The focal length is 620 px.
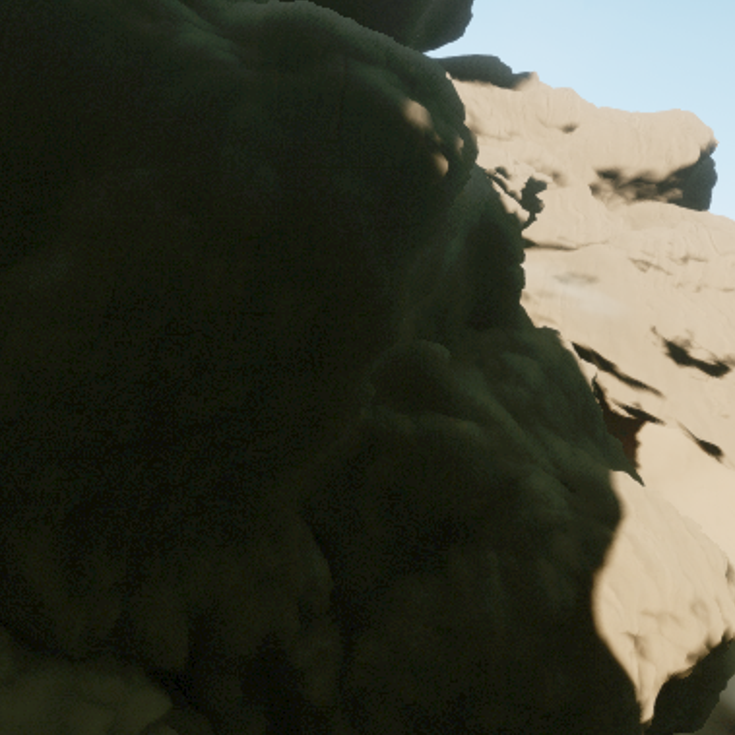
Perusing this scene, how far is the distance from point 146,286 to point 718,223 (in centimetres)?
7401

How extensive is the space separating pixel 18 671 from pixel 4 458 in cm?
576

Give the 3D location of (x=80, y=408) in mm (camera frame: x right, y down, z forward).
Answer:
(-8347, 1132, 17348)

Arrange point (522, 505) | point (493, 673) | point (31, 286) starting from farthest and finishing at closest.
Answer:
point (522, 505) → point (493, 673) → point (31, 286)

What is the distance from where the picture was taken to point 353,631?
2560 centimetres

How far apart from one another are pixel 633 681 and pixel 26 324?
23041 millimetres

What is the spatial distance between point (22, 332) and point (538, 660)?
67.4 ft

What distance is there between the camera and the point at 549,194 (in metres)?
75.3

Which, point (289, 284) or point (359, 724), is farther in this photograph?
point (359, 724)

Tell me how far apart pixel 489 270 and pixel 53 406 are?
104 ft

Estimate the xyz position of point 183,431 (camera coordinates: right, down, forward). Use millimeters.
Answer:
(-5894, 1937, 19439)

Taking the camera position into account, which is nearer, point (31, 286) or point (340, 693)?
point (31, 286)

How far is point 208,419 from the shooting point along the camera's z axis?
62.0 ft

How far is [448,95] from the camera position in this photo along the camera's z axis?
25717 millimetres

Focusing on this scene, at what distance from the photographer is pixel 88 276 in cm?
1770

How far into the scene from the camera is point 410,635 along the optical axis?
79.9 feet

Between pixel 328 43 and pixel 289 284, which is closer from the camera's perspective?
pixel 289 284

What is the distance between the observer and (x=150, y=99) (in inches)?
763

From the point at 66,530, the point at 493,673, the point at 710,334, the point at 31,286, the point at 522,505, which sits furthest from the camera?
the point at 710,334

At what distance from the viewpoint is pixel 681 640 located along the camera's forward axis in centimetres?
2484

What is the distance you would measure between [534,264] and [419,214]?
164 ft

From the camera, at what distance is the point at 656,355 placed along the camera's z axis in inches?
2477

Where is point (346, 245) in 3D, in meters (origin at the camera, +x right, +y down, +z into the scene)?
(-0.75, -4.02, 19.72)
